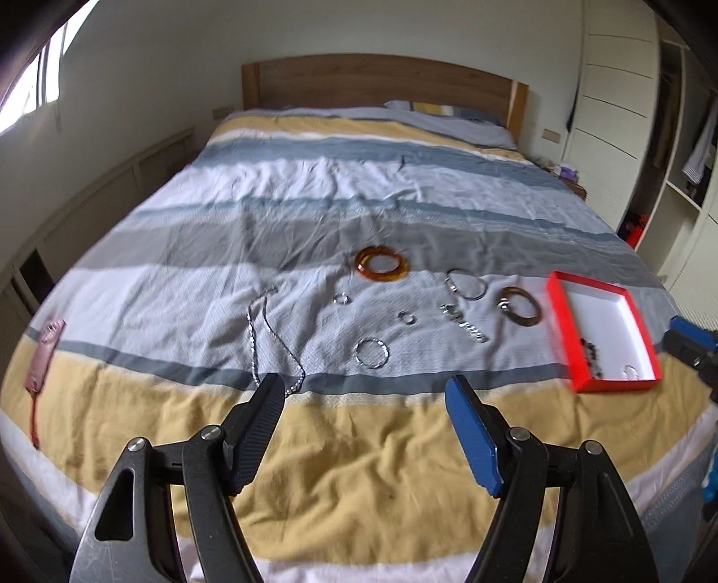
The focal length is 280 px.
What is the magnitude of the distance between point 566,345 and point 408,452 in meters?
0.270

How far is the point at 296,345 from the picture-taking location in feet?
1.012

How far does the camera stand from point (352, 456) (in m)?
0.224

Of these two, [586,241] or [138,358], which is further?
[586,241]

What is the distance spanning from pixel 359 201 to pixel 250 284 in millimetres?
324

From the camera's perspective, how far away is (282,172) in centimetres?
72.3

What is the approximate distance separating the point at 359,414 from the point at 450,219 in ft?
1.520

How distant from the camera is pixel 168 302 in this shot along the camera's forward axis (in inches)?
13.33

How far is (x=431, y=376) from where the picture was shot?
289 millimetres

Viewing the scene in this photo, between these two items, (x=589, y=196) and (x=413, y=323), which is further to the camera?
(x=589, y=196)

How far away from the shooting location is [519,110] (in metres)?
1.282

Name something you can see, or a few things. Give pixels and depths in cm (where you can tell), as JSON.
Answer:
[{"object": "brown bangle", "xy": [521, 306]}, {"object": "striped bedspread", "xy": [180, 286], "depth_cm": 36.4}, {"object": "twisted silver ring", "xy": [371, 353]}, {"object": "silver chain necklace", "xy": [269, 341]}, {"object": "thin silver bangle", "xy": [466, 284]}, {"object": "wooden headboard", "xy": [381, 80], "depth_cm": 126.0}]

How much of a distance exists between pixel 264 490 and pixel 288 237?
1.301 feet

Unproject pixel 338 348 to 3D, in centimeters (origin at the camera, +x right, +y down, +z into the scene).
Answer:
(-2.9, 4.9, 30.8)

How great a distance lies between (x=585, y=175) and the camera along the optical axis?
1.324 meters

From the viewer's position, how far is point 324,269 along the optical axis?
0.403 metres

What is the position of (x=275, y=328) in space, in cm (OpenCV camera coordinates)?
(-10.7, 2.8, 32.1)
